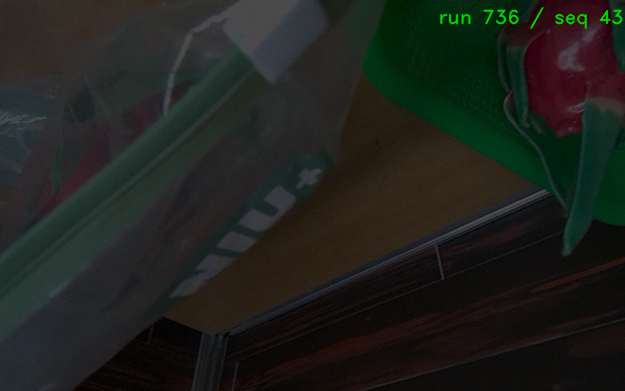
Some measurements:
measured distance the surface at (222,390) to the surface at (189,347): 10cm
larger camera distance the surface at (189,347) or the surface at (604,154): the surface at (189,347)
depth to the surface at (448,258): 54cm
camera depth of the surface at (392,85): 24cm
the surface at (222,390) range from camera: 75cm
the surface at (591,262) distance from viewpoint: 41cm
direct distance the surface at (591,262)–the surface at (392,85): 33cm
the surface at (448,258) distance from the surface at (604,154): 33cm
